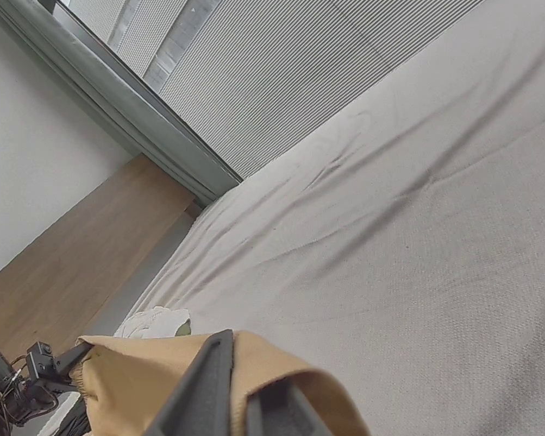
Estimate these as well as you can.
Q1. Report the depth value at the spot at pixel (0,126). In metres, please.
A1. 0.934 m.

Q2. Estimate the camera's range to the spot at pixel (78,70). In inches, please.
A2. 42.9 in.

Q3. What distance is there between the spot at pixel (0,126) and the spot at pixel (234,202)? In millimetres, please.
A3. 1231 mm.

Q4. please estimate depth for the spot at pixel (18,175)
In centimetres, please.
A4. 95.7 cm.

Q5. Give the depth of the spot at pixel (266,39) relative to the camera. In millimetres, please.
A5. 996 mm.

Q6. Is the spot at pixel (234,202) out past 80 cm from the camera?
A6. Yes.

